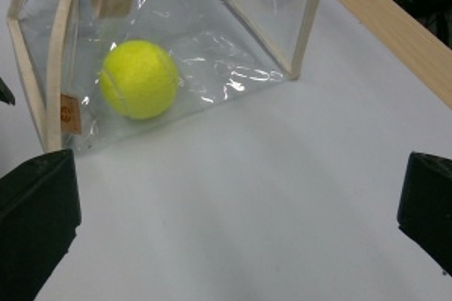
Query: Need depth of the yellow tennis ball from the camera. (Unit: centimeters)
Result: around 25.4 cm
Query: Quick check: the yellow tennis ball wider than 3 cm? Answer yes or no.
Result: yes
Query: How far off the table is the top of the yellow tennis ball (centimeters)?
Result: around 6.5 cm
